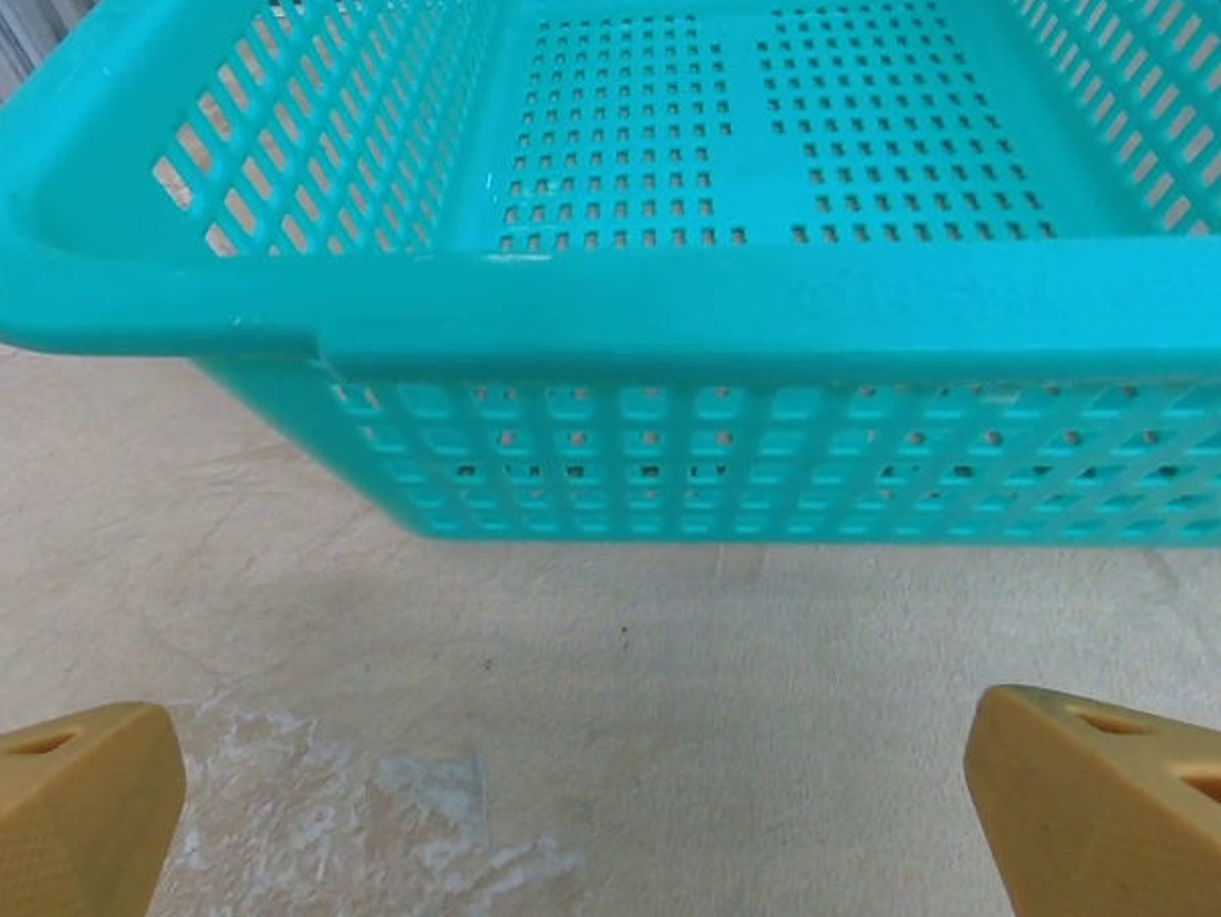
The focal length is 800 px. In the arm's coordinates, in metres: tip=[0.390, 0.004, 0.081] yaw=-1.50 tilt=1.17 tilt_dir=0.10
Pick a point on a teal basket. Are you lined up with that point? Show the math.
Teal basket: pixel (783, 319)
Spot straight below the gripper: (592, 864)
Offset right in the image: about 0.024 m
Offset up in the image: about 0.023 m
Image right, in the arm's axes = (cos(yaw), sin(yaw)) = (cos(-1.50), sin(-1.50)) = (0.071, -0.997)
Image up, in the arm's axes = (-sin(yaw), cos(yaw)) = (0.997, 0.071)
Move = offset right * image right + offset up * image up = 0.024 * (0.071, -0.997) + 0.023 * (0.997, 0.071) = (0.025, -0.022) m
New position = tip + move = (0.390, 0.004) + (0.025, -0.022) = (0.415, -0.018) m
Distance to move = sqrt(0.025^2 + (-0.022)^2) = 0.033 m
Lined up (within 0.02 m)? 0.033 >= 0.02, so no
